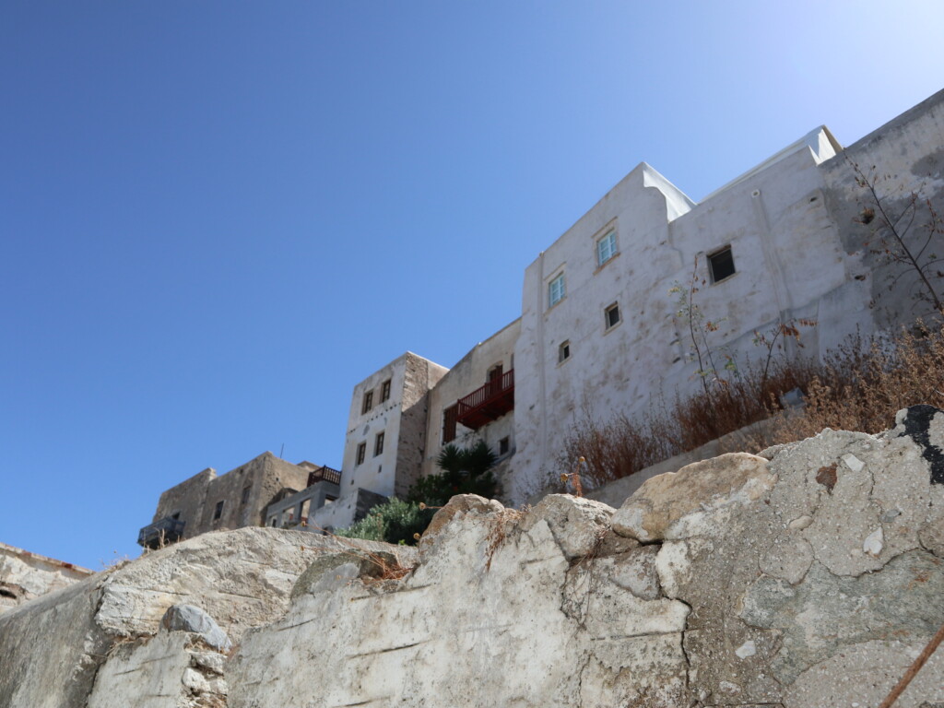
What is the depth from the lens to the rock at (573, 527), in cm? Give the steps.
Edge pixels: (529, 508), (593, 551)
Actual span across the view ≈ 28.7 cm
Apparent span = √((593 - 529)² + (551 - 508)²) = 77 px
Focal length ≈ 710 px
Depth = focal length × actual span / apparent span = 710 × 28.7 / 77 = 264.6 cm
